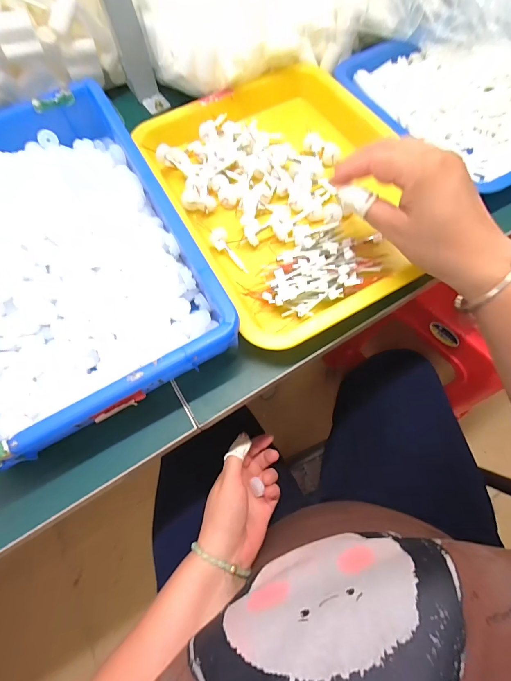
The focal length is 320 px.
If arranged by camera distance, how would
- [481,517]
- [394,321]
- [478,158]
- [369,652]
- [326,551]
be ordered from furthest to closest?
[394,321] > [481,517] > [478,158] > [326,551] > [369,652]

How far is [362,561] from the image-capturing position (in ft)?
0.833

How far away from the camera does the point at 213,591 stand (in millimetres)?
291

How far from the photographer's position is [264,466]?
15.61 inches

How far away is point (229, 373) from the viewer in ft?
1.000

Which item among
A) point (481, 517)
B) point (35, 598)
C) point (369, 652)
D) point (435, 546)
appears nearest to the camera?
point (369, 652)

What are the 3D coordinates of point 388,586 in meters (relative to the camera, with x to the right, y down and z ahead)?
(0.092, 0.170, 0.222)

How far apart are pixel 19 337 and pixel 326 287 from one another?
28.2 centimetres

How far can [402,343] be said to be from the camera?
0.719 meters

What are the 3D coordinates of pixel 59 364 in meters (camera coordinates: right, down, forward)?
(-0.172, 0.021, 0.282)

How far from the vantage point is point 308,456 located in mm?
574

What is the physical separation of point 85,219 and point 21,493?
0.831ft

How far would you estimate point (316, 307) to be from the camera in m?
0.299

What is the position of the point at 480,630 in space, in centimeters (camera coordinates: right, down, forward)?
(13.3, 17.2, 19.0)

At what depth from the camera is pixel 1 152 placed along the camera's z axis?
36.2 centimetres

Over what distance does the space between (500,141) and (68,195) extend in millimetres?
481

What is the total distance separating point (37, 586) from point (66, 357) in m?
0.957

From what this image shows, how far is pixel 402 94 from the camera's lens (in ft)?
1.318

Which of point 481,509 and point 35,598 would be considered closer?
point 481,509

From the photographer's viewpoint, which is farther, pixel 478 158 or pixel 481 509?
pixel 481 509

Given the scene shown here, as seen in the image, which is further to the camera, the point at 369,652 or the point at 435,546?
the point at 435,546

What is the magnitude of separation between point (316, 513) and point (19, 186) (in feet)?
1.637

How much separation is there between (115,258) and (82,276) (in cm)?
3.5
